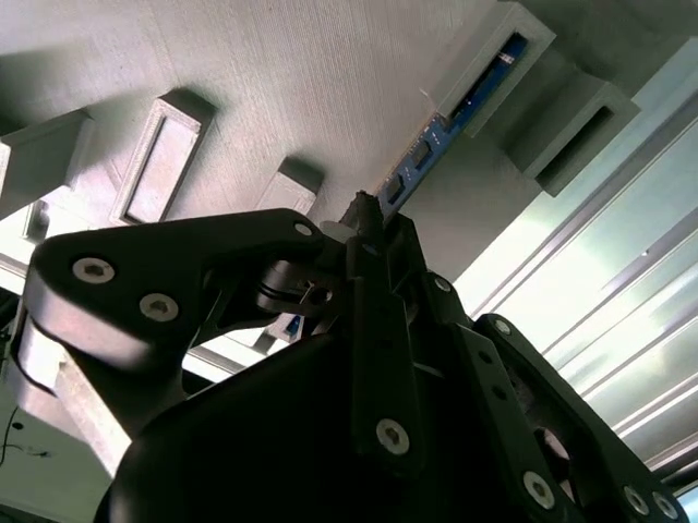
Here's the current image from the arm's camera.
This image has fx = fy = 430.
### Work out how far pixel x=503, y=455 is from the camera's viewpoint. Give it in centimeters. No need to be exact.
7 centimeters

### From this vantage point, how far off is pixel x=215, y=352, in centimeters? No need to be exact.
23 centimeters

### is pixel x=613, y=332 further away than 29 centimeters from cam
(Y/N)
N

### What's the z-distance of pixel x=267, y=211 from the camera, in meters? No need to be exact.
0.12 meters

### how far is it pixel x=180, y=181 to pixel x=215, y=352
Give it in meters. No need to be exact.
0.10 meters

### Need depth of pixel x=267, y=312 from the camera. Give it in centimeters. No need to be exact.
11 centimeters

